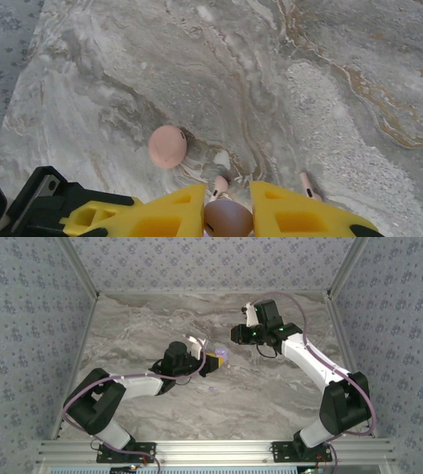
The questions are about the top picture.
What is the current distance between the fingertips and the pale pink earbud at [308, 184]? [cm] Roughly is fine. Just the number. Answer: 17
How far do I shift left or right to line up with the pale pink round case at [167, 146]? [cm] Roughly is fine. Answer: left 6
